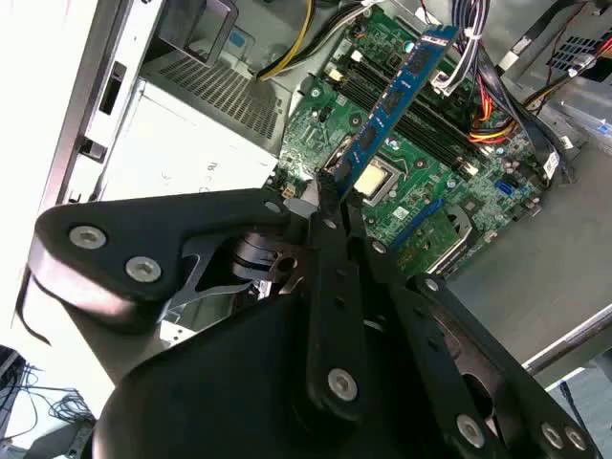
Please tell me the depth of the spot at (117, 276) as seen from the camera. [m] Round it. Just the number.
0.07
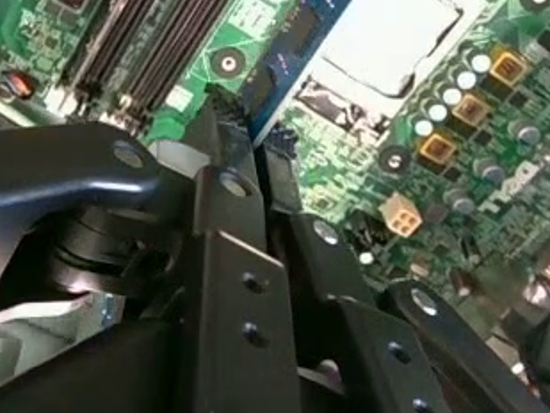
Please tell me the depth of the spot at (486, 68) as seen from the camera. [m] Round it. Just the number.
0.25
